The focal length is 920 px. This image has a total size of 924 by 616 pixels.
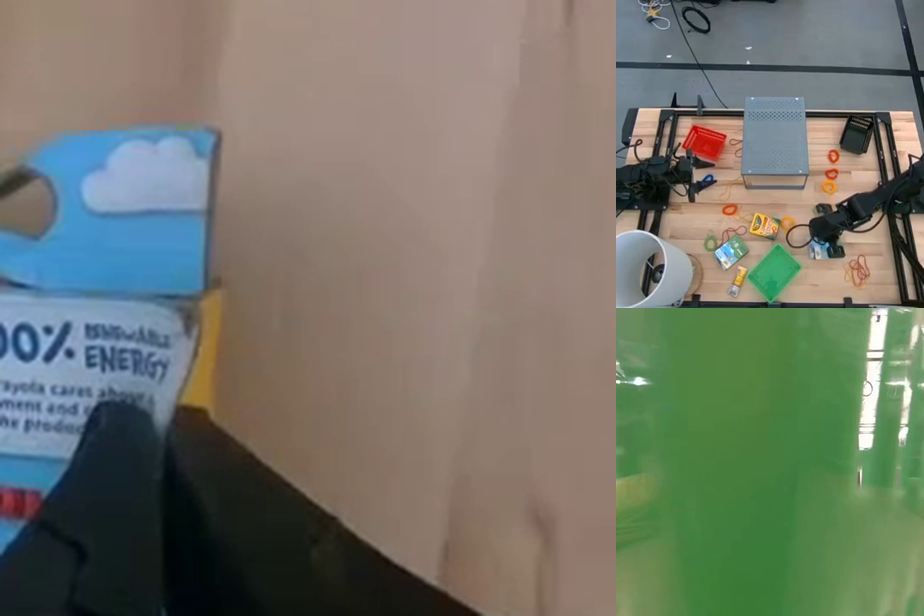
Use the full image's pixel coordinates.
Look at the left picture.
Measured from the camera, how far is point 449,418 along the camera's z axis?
13.6 centimetres

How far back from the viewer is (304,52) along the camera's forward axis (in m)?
0.13

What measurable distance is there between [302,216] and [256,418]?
0.03 m

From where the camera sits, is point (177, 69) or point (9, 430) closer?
point (9, 430)

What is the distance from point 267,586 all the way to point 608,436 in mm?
79

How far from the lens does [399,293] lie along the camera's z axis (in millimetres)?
135

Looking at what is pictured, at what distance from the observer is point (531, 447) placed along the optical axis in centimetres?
13.6

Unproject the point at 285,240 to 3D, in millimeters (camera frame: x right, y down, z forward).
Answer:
(-4, -10, 134)

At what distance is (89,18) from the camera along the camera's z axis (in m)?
0.13

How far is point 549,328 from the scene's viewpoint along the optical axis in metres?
0.14

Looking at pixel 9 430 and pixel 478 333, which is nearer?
pixel 9 430

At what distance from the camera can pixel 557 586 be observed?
0.14 meters

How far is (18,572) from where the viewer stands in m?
0.06

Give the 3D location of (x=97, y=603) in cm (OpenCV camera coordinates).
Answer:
(-1.4, 2.0, 6.1)

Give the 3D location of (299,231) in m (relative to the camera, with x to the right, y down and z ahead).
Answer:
(-0.002, -0.011, 0.135)

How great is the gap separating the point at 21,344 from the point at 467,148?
67mm

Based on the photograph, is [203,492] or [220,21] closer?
[203,492]

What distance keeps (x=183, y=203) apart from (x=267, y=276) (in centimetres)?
1.7

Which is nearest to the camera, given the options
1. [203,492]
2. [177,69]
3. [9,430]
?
[203,492]

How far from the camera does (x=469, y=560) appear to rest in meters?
0.14

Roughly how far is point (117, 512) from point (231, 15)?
83mm

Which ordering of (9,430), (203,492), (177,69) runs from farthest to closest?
(177,69), (9,430), (203,492)
